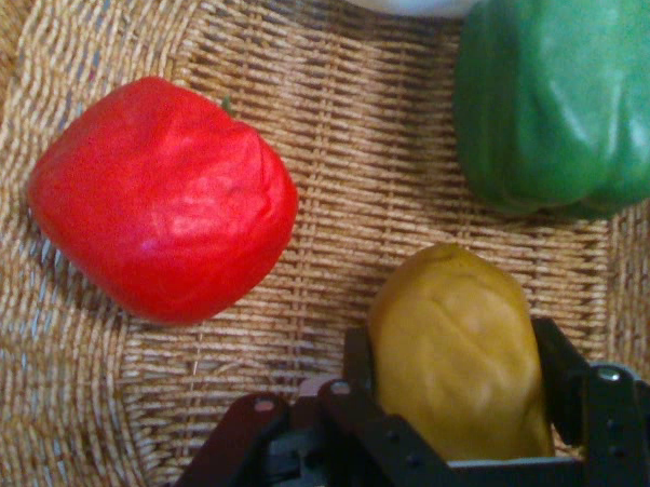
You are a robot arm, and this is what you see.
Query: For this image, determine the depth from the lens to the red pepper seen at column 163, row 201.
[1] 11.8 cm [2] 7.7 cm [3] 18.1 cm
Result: 3
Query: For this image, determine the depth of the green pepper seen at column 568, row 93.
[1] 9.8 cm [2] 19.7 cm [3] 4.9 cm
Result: 2
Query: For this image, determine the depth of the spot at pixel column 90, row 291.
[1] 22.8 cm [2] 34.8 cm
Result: 1
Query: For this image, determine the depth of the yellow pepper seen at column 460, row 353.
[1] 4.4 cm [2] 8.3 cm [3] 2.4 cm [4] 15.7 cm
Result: 4
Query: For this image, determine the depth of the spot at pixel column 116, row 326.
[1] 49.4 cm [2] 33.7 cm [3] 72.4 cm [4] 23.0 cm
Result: 4
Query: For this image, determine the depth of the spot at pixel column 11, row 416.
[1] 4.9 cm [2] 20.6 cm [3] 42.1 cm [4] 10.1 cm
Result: 2
